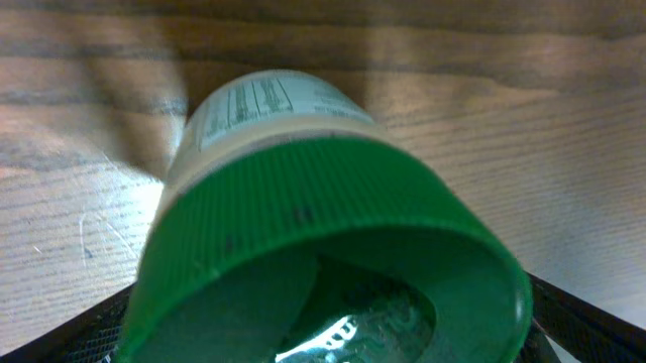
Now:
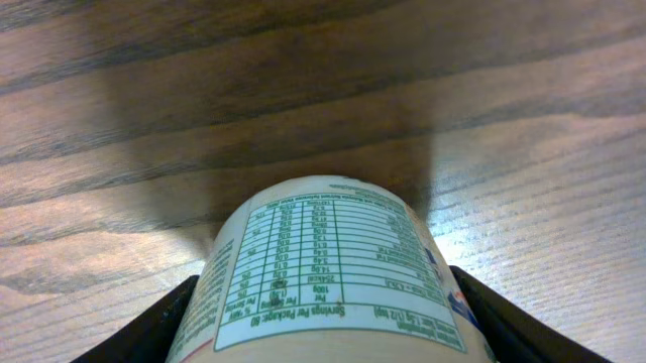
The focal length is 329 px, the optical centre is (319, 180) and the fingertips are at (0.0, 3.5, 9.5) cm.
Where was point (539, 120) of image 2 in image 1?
[473, 79]
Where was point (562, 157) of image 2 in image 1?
[483, 113]
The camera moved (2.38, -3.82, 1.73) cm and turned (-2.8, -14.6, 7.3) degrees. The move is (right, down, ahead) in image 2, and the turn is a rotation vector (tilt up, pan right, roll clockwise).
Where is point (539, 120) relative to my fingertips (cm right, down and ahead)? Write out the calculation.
Same point in image 1: (473, 79)
Lens distortion: small
Without the rotation = (473, 79) rotated by (2.8, 14.6, -7.3) degrees = (577, 13)
Disparity in y = 13 - 120 = -107 px
Pixels from centre = 13 - 180 = -167 px
Depth = (focal length * move down - pixels from centre * move ahead) / disparity = (329 * (-3.82) - (-167) * 1.73) / (-107) = (-1256.78 - (-288.91)) / (-107) = -967.87 / (-107) = 9.0 cm
Right of the camera = (x - centre x) * depth / focal length = (539 - 319) * 9.0 / 329 = 6.0 cm
Down from the camera = (y - centre y) * depth / focal length = (120 - 180) * 9.0 / 329 = -1.6 cm
From the fingertips = (right, down, depth) - fingertips = (6.0, -1.6, 9.0) - (0.0, 3.5, 9.5) = (6.0, -5.1, -0.5) cm
Between the fingers? no
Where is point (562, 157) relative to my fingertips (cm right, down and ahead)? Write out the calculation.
Same point in image 1: (483, 113)
Lens distortion: small
Without the rotation = (483, 113) rotated by (2.8, 14.6, -7.3) degrees = (595, 51)
Disparity in y = 51 - 157 = -106 px
Pixels from centre = 51 - 180 = -129 px
Depth = (focal length * move down - pixels from centre * move ahead) / disparity = (329 * (-3.82) - (-129) * 1.73) / (-106) = (-1256.78 - (-223.17)) / (-106) = -1033.61 / (-106) = 9.8 cm
Right of the camera = (x - centre x) * depth / focal length = (562 - 319) * 9.8 / 329 = 7.2 cm
Down from the camera = (y - centre y) * depth / focal length = (157 - 180) * 9.8 / 329 = -0.7 cm
From the fingertips = (right, down, depth) - fingertips = (7.2, -0.7, 9.8) - (0.0, 3.5, 9.5) = (7.2, -4.2, 0.3) cm
Between the fingers? no
